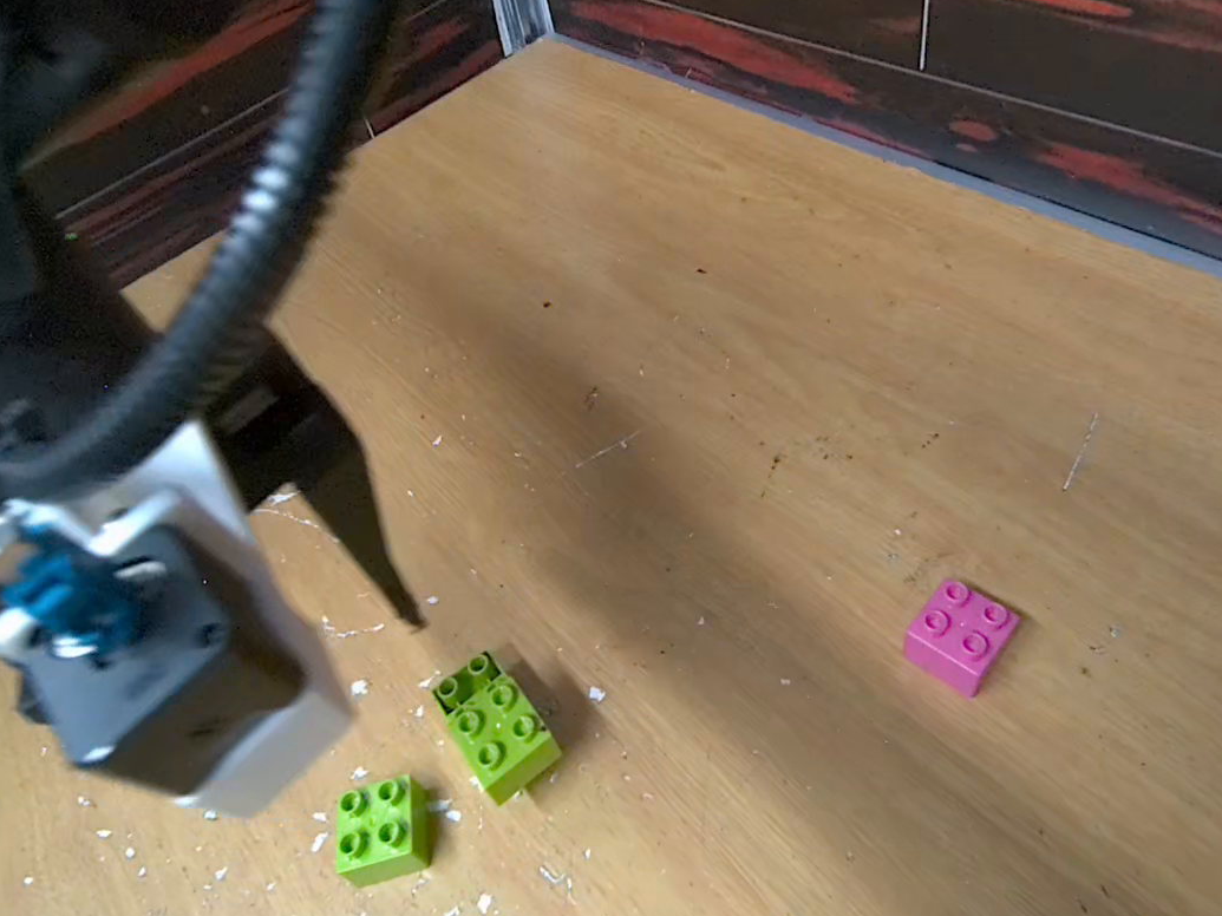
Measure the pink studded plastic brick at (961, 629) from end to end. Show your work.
Actual span ≈ 3.6 cm
Edge pixels: (934, 675), (982, 596)
Apparent span = √((982 − 934)² + (675 − 596)²) = 92 px
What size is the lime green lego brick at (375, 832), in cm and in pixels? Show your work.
Actual span ≈ 3.8 cm
Edge pixels: (336, 844), (428, 818)
Apparent span = √((428 − 336)² + (844 − 818)²) = 96 px
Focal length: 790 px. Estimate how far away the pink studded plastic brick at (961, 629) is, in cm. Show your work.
Distance from the camera = focal length × actual span / apparent span = 790 × 3.6 / 92 = 30.9 cm
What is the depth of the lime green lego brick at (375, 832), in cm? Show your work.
Distance from the camera = focal length × actual span / apparent span = 790 × 3.8 / 96 = 31.3 cm
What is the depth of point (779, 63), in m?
0.605
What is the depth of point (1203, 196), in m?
0.438
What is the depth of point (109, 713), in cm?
12.0
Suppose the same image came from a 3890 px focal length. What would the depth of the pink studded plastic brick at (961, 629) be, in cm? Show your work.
Distance from the camera = focal length × actual span / apparent span = 3890 × 3.6 / 92 = 152.2 cm
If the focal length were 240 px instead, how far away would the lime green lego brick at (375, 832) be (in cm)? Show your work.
Distance from the camera = focal length × actual span / apparent span = 240 × 3.8 / 96 = 9.5 cm
